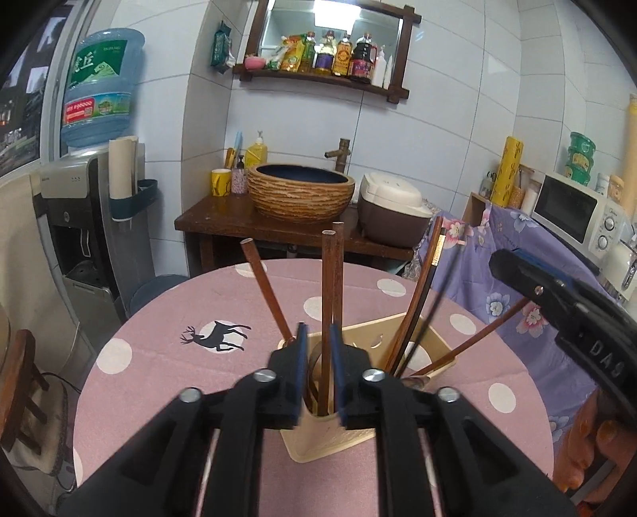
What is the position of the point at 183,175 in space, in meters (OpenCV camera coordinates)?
(-0.450, -0.305, 0.682)

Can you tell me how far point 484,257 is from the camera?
0.76 metres

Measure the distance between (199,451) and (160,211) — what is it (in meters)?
0.89

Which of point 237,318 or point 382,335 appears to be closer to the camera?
point 382,335

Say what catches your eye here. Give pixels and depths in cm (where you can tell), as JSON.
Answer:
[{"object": "woven basin", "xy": [301, 191], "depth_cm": 68.1}, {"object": "cream utensil basket", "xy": [364, 340], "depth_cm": 21.4}, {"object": "water dispenser", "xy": [92, 191]}, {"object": "microwave", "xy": [573, 211]}, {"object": "pink dotted table", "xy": [159, 358], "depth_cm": 28.0}, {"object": "rice cooker", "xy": [392, 207], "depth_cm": 65.2}]

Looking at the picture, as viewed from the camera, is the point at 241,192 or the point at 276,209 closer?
the point at 276,209

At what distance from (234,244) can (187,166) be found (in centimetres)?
34.6

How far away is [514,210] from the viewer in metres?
0.80

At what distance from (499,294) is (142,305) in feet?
4.43

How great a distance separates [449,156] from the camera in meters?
1.00

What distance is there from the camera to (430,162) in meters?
1.03

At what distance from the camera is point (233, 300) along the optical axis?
0.42 metres

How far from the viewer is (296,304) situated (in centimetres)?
44.3

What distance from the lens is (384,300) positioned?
0.49 m

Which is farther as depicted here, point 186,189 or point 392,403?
point 186,189

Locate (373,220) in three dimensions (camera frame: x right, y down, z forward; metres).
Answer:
(0.160, -0.136, 0.703)

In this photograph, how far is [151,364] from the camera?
0.27 meters

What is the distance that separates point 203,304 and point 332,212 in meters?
0.51
